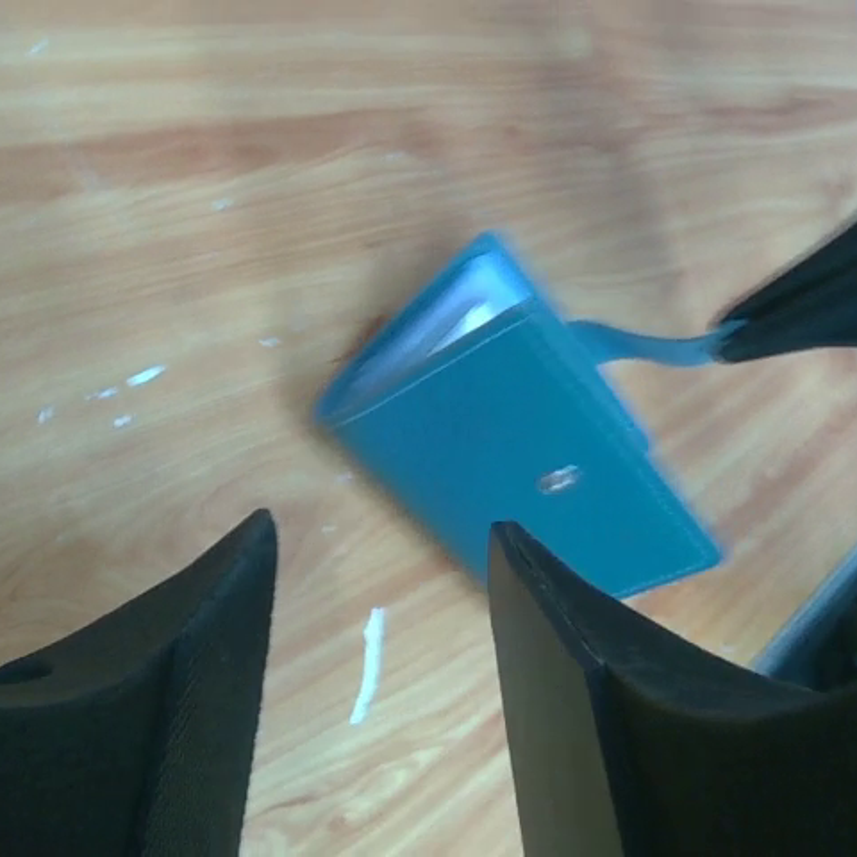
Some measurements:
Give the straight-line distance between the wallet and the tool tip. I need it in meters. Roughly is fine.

0.07

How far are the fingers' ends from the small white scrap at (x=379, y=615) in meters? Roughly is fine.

0.09

